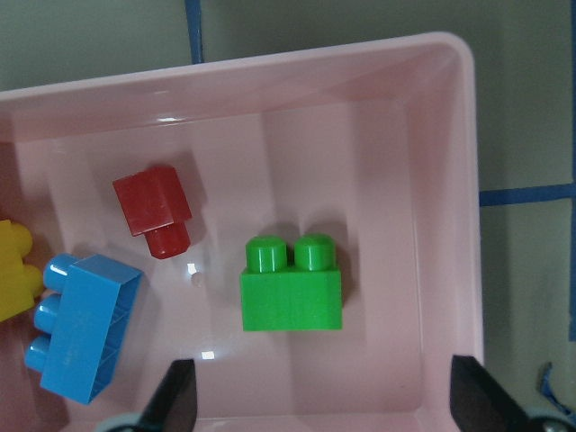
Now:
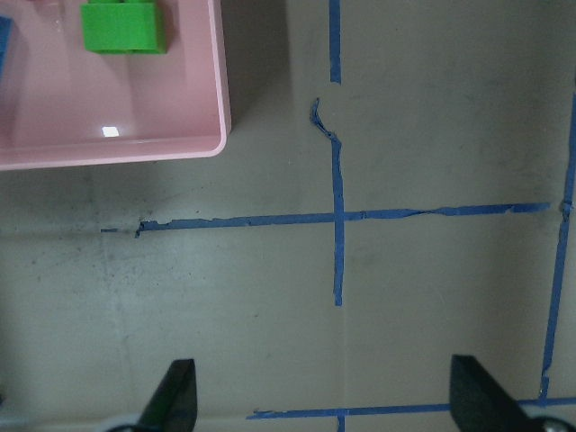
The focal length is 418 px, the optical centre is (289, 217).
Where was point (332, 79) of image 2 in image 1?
[571, 338]
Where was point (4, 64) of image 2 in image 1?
[129, 323]
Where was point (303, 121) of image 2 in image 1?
[527, 391]
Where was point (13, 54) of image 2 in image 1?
[142, 312]
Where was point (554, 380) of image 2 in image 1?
out of view
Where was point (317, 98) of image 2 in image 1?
[548, 363]
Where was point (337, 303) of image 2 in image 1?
out of view
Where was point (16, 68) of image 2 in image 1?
[144, 329]
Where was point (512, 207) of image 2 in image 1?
out of view
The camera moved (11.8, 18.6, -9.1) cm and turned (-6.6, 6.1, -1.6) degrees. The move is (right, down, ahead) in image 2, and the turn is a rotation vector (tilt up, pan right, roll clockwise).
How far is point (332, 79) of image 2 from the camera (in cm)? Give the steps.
Same point in image 1: (571, 338)
Lens distortion: small
With the camera's turn undone = (571, 338) rotated by (6.6, -6.1, 1.6) degrees = (502, 288)
Shift in y = 288 − 79 = 209 px
Pixels from centre = 288 − 217 = 71 px
Depth = (focal length × move down − pixels from centre × move ahead) / shift = (418 × 18.6 − 71 × (-9.1)) / 209 = (7774.8 − (-646.1)) / 209 = 8420.9 / 209 = 40.3 cm
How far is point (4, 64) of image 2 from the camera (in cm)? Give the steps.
Same point in image 1: (129, 323)
Lens distortion: small
With the camera's turn undone = (129, 323) rotated by (6.6, -6.1, 1.6) degrees = (77, 272)
Shift in y = 272 − 64 = 208 px
Pixels from centre = 272 − 217 = 55 px
Depth = (focal length × move down − pixels from centre × move ahead) / shift = (418 × 18.6 − 55 × (-9.1)) / 208 = (7774.8 − (-500.5)) / 208 = 8275.3 / 208 = 39.8 cm
